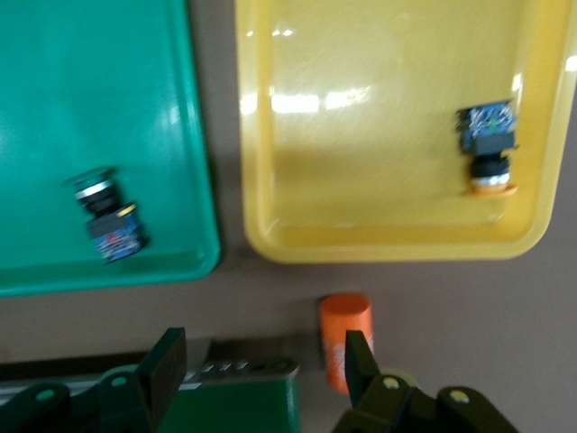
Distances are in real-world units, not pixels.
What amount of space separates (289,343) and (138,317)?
0.154 metres

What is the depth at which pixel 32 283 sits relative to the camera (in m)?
0.312

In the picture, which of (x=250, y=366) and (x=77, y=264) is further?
(x=77, y=264)

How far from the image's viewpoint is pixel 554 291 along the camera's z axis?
35.0 centimetres

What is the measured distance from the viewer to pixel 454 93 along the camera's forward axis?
300mm

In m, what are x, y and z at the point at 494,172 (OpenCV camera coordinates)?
(0.171, -0.038, 0.292)

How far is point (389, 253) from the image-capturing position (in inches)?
12.21

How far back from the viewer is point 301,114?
30.1 centimetres

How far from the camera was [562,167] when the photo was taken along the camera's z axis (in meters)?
0.320

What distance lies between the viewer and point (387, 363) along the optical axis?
1.197ft

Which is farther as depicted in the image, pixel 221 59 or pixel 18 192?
pixel 18 192

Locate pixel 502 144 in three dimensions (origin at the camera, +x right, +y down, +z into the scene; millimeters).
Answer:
(174, -60, 284)

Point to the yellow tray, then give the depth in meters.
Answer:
(270, 135), 0.301 meters

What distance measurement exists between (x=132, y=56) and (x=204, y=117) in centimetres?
7.5

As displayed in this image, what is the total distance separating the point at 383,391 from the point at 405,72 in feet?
0.879

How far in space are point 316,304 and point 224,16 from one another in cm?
27.0

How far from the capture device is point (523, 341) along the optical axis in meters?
0.363

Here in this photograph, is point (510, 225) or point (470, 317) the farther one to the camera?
point (470, 317)
